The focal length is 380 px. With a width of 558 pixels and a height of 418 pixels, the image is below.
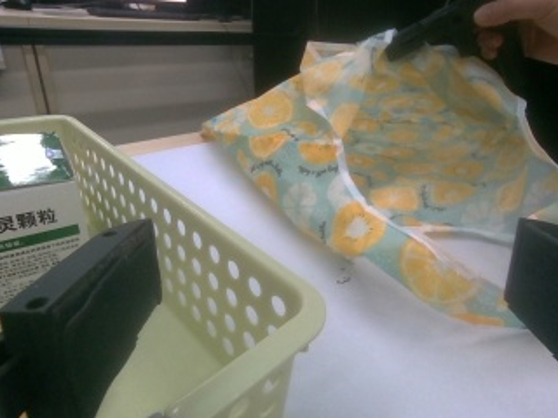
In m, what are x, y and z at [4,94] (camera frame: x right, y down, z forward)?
(-0.894, -0.373, 1.266)

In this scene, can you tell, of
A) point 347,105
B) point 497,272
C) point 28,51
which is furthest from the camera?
point 28,51

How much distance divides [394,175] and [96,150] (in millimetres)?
304

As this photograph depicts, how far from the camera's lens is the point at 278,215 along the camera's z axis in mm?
357

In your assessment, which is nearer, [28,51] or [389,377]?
[389,377]

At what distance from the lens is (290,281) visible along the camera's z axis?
0.14 meters

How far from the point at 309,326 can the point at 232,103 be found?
6.239 feet

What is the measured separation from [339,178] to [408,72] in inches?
7.40

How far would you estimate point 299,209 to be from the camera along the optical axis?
0.32 metres

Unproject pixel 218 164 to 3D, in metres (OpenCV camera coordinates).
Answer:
(-0.071, -0.053, 0.453)

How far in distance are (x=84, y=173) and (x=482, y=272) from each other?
1.066 ft

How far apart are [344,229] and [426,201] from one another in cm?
15.6

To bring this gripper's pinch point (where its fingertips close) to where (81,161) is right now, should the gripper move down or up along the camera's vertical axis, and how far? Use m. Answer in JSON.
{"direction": "up", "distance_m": 0.045}

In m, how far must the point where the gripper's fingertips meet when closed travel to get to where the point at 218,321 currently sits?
0.10

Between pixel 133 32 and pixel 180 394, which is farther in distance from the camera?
pixel 133 32

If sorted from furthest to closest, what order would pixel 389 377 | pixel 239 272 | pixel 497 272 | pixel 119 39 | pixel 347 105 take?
pixel 119 39 → pixel 347 105 → pixel 497 272 → pixel 389 377 → pixel 239 272

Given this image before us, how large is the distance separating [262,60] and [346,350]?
1427mm

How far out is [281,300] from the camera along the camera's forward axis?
0.510ft

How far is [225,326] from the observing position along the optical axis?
18.9 centimetres

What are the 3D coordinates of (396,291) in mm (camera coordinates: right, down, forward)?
(85, 60, 269)

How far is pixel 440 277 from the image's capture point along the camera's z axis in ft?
0.77

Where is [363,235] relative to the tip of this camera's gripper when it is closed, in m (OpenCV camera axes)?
(0.045, 0.011, 0.149)

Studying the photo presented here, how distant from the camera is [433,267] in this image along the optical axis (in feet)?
0.77

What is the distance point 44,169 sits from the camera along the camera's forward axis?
0.751 feet

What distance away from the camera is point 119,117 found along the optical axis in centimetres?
157.1

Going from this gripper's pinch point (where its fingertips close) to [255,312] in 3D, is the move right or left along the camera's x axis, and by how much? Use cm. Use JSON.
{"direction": "left", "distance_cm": 2.5}

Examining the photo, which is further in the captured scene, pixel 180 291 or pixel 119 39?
pixel 119 39
